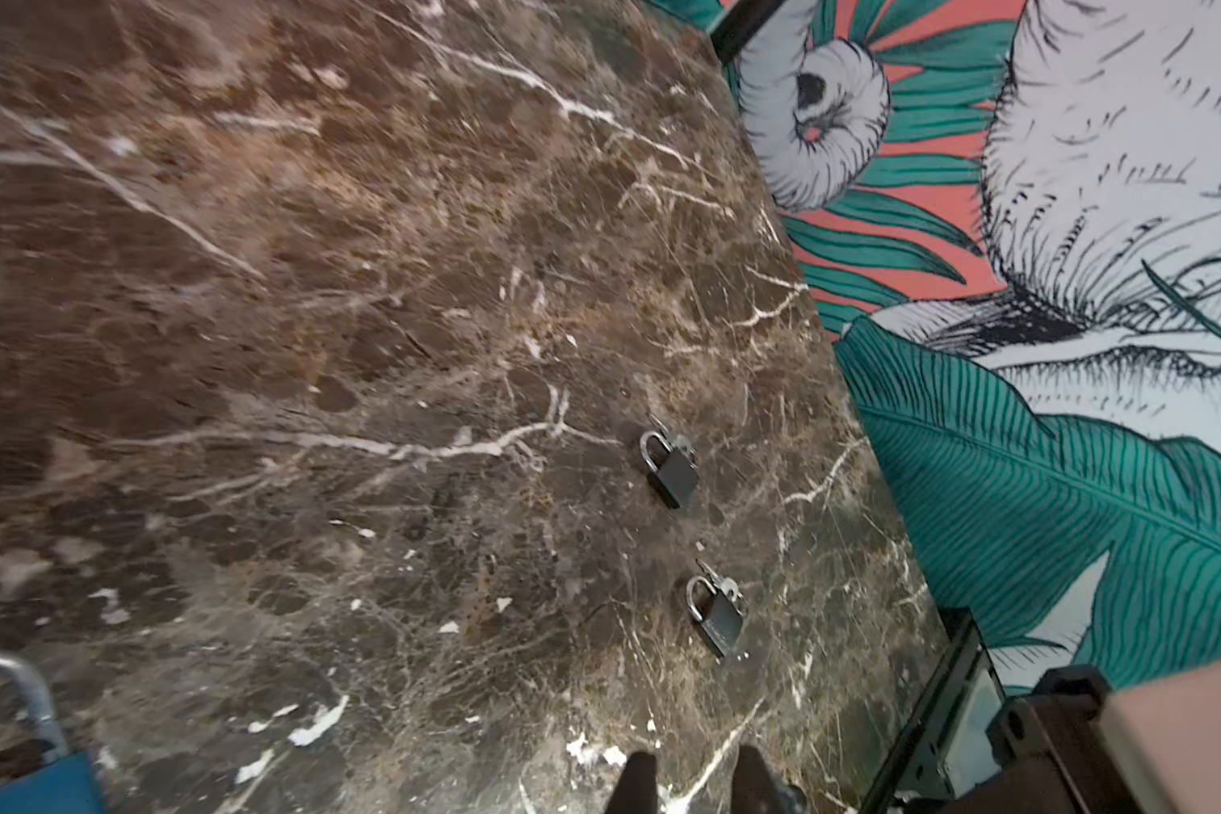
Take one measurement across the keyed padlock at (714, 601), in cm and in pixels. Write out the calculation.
Actual size ≈ 4.7 cm
Opposite edges: (697, 576), (738, 636)
Apparent size = √((738 - 697)² + (636 - 576)²) = 73 px
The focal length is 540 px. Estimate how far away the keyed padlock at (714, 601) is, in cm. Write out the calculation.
Distance from the camera = focal length · actual size / apparent size = 540 · 4.7 / 73 = 34.8 cm
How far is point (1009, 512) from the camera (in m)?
0.61
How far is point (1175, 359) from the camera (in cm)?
49.6
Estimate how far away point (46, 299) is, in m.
0.19
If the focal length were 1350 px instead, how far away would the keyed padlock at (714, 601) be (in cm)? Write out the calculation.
Distance from the camera = focal length · actual size / apparent size = 1350 · 4.7 / 73 = 86.9 cm
